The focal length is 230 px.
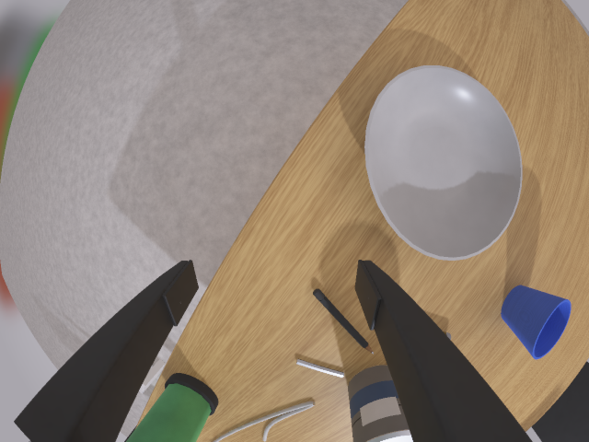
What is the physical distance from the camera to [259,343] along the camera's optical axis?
0.247 m

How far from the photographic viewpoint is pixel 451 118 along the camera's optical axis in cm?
18.6

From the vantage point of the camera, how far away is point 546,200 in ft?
0.602

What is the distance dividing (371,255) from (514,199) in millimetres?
170

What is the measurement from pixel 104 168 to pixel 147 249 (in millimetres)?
640

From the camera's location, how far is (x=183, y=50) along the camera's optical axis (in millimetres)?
988

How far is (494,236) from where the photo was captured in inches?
6.58

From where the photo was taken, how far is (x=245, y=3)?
913 mm

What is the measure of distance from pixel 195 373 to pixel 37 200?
2.723 m

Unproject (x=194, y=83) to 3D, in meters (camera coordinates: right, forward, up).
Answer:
(-0.537, 1.012, 0.739)

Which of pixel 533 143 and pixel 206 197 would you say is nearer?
pixel 533 143

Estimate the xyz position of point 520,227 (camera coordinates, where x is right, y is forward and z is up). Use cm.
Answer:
(28.8, 19.5, -0.9)

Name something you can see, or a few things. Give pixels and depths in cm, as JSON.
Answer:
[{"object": "bowl", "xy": [443, 162], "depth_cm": 19.6}, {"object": "pencil", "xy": [341, 319], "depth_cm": 22.3}, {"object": "cup", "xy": [527, 314], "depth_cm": 15.5}, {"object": "can", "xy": [376, 407], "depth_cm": 16.9}]

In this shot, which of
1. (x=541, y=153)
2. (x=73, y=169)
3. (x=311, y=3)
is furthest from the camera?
(x=73, y=169)

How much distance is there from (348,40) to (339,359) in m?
1.294

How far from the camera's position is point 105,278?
1.252 meters

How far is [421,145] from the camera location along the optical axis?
0.196m

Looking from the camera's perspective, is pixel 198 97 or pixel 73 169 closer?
pixel 198 97
